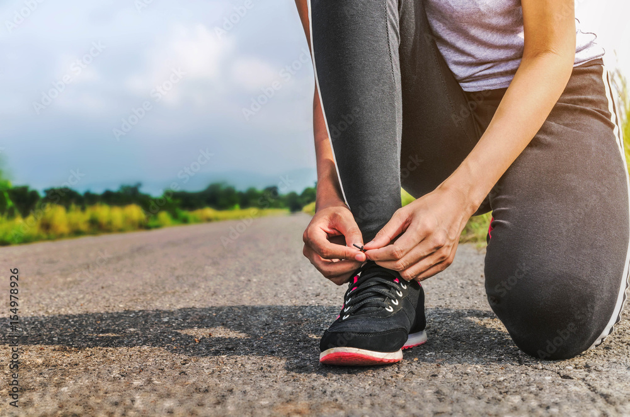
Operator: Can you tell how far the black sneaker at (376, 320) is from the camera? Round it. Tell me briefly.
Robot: About 0.68 m from the camera.
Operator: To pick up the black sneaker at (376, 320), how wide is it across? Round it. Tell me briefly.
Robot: Around 0.10 m, I'd say.
